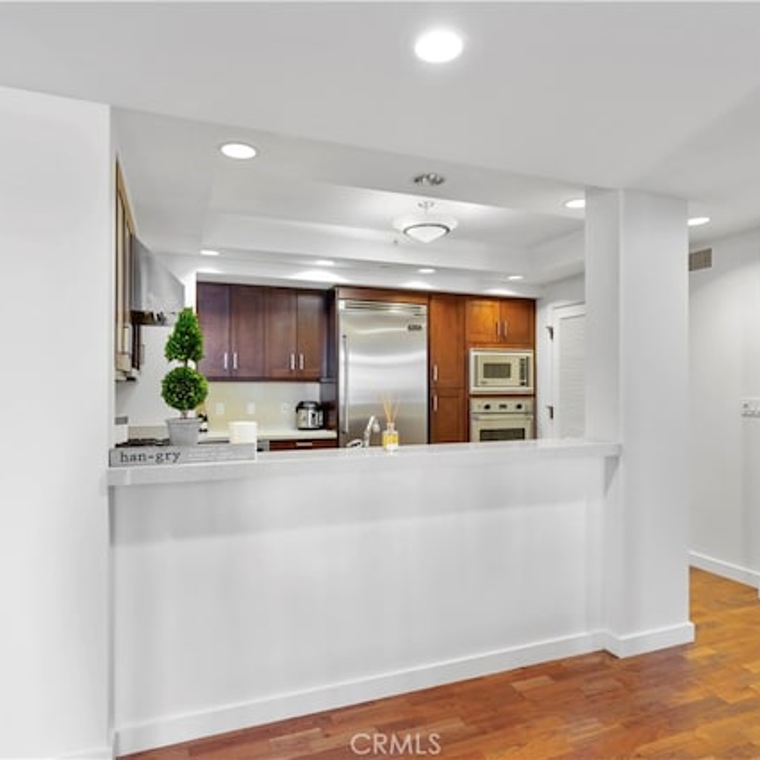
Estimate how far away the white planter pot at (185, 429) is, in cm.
214.6
